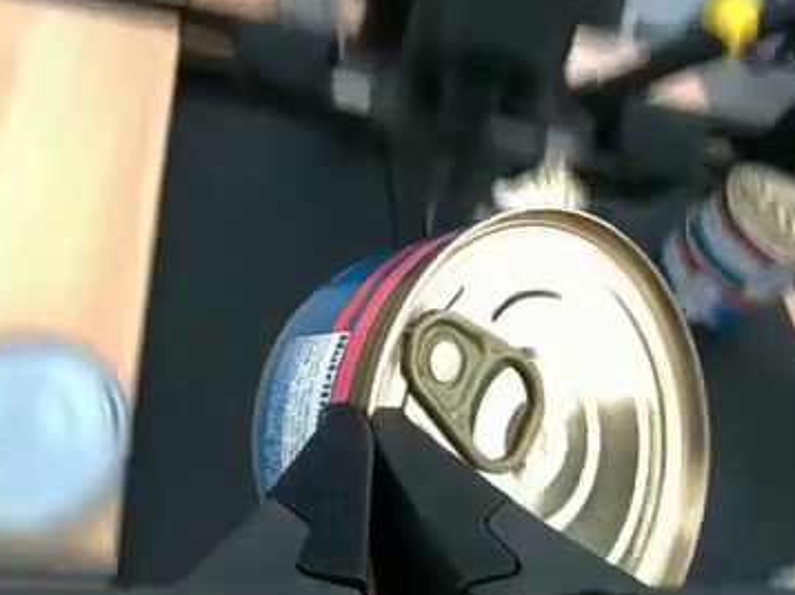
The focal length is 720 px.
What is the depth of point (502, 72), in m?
0.28
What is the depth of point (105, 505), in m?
0.32
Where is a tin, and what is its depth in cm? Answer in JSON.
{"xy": [21, 429], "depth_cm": 29.7}
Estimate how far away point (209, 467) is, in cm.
38.8
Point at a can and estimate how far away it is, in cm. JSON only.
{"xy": [756, 236], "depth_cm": 47.8}
